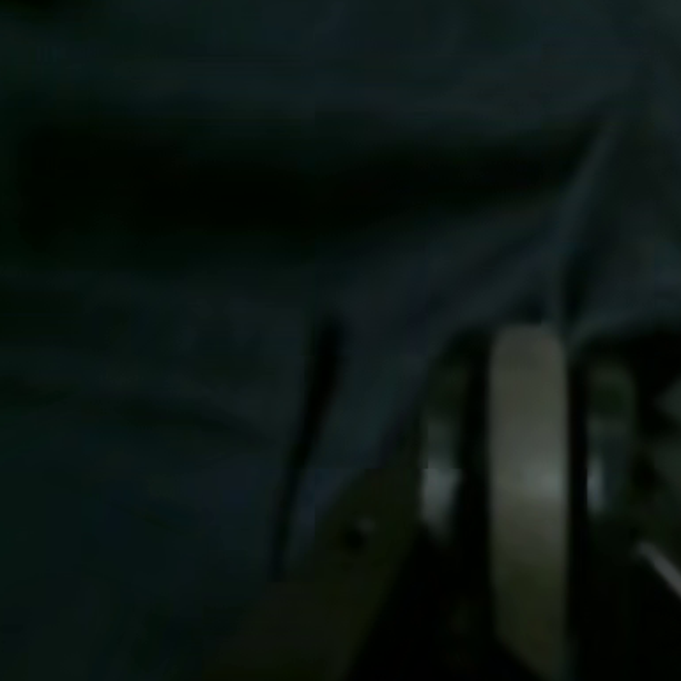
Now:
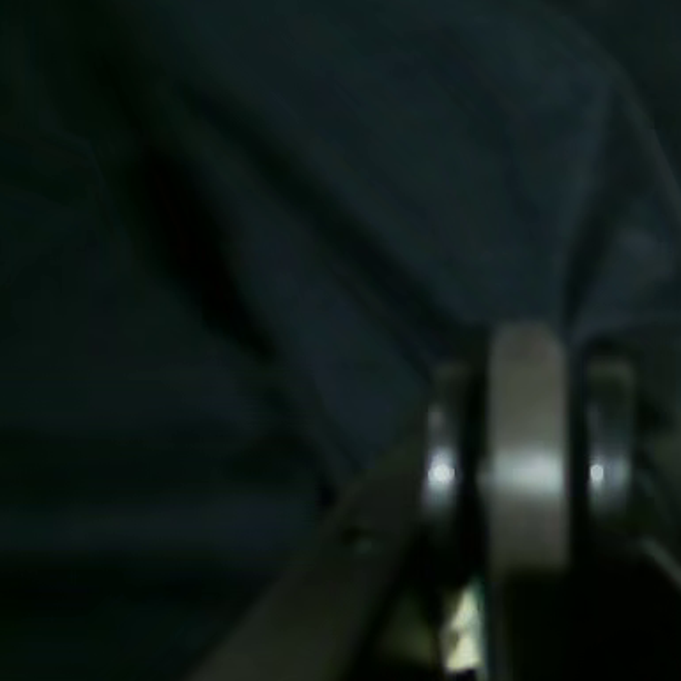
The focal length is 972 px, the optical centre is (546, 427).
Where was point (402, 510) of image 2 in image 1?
on the gripper
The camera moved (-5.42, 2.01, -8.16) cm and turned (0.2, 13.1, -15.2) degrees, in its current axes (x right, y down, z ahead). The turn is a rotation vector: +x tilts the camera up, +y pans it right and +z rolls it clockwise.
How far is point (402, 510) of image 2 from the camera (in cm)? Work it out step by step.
Same point in image 1: it moves with the camera, so can't triangulate
Depth by eye ≈ 9.1 cm
